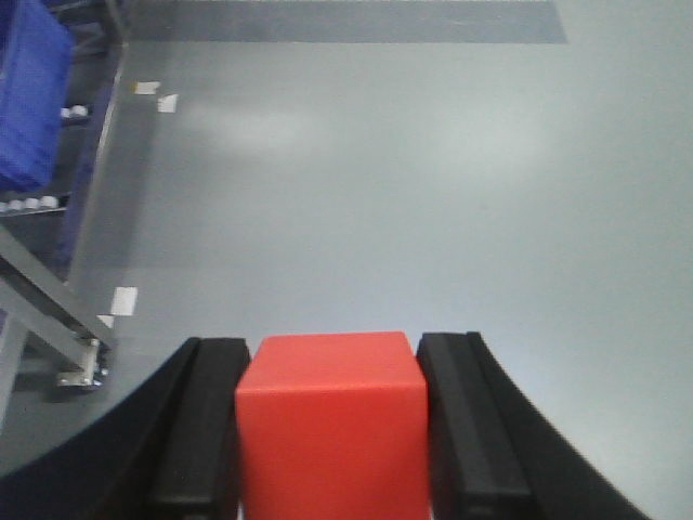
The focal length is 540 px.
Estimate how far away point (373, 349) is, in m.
0.118
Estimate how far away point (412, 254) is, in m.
1.262
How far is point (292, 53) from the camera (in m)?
1.615
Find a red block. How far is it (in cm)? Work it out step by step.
Location: (332, 414)
Endpoints: (240, 428), (426, 425)
Size in pixels = √((426 - 240)² + (428 - 425)²) = 186 px
Real size ≈ 3.6 cm
Distance from the camera = focal length × real size / size in pixels = 540 × 3.6 / 186 = 10.5 cm
